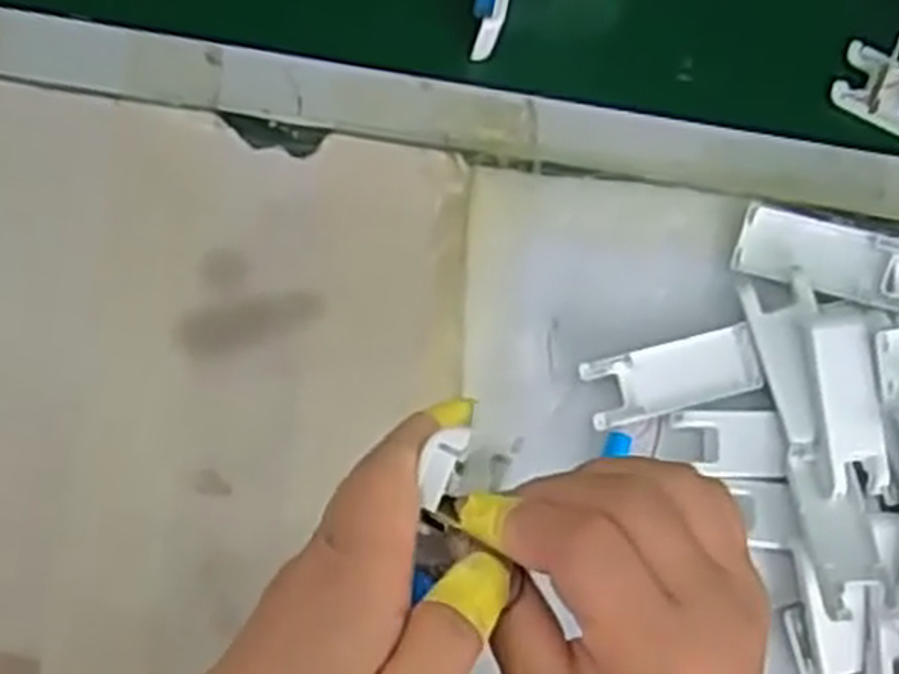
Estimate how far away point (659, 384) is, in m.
0.639
